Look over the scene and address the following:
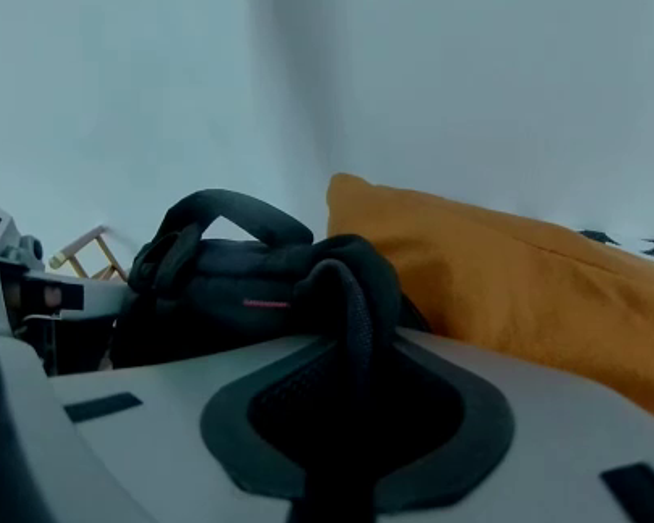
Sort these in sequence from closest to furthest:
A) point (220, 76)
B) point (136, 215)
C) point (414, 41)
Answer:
point (414, 41)
point (220, 76)
point (136, 215)

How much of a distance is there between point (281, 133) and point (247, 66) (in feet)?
0.569

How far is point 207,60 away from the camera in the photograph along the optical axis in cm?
53.8

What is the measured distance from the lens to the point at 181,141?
708 millimetres

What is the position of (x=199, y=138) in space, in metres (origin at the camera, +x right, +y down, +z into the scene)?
(-0.447, -0.396, 0.732)

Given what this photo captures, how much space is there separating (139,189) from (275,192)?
18.21 inches

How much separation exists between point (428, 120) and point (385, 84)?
8.0 centimetres

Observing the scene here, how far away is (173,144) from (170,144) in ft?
0.035

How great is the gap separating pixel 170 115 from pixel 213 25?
342 millimetres

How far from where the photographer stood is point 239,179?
850mm

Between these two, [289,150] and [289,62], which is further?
[289,150]

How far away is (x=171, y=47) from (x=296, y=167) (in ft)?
2.134

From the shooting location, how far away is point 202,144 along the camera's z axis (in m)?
0.745

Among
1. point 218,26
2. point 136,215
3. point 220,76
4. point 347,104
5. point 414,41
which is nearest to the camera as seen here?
point 414,41

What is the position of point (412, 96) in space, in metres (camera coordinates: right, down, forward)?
(0.107, -0.212, 0.257)

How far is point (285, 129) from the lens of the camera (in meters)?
0.479

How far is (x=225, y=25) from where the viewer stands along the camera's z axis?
0.392 metres

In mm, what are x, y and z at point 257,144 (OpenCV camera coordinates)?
(-196, -308, 611)

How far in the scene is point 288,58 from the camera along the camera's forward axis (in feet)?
1.119

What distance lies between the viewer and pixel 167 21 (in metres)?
0.515

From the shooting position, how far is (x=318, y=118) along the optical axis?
391mm

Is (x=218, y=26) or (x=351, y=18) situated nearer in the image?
(x=351, y=18)
